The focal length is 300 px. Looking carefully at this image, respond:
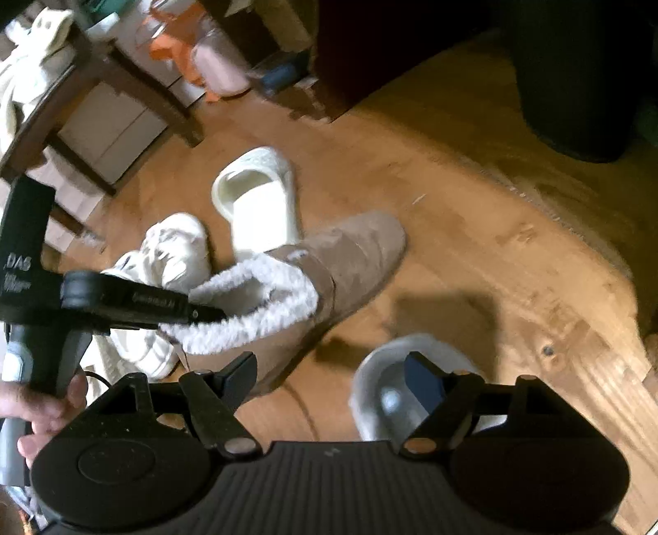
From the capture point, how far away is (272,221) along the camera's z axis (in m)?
0.36

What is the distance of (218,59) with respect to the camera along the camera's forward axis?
615 mm

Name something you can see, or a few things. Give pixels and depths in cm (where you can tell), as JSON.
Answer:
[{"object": "floor", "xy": [473, 231], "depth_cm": 27.5}, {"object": "dark bin", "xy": [576, 74]}, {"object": "pale grey slipper", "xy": [395, 391]}]

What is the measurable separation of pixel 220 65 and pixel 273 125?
33.7cm

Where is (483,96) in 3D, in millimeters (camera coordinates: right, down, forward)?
(221, -269, 347)

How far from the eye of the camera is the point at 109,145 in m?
0.85

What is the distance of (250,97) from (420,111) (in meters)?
0.51

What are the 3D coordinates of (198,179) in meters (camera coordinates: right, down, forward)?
(-0.267, -0.210, 0.561)

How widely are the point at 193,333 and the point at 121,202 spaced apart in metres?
0.83

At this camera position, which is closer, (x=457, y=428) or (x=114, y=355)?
(x=457, y=428)

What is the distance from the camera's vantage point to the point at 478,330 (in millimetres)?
235

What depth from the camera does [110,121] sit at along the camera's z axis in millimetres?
801

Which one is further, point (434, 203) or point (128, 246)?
point (128, 246)

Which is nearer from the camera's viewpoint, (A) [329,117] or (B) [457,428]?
(B) [457,428]

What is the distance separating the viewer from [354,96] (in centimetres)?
44.8

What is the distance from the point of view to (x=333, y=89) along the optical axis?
42.4cm

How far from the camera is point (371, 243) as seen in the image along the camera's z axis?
0.876 feet

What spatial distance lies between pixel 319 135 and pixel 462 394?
0.46 metres
